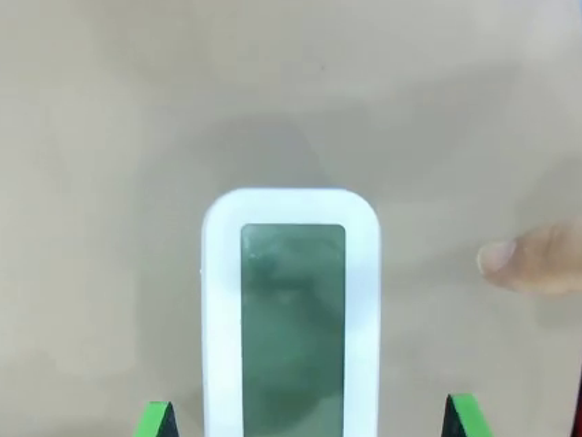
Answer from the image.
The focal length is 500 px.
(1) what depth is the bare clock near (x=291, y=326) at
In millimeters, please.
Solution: The bare clock near (x=291, y=326) sits about 188 millimeters away.
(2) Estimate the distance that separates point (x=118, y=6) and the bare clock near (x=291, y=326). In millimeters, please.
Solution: Estimated: 187 millimeters.
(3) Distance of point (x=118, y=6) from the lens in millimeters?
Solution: It's 239 millimeters away.
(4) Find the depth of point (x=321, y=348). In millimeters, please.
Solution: That's 188 millimeters.
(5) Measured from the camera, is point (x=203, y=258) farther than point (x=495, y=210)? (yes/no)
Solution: No
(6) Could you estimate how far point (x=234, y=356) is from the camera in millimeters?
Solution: Roughly 186 millimeters.
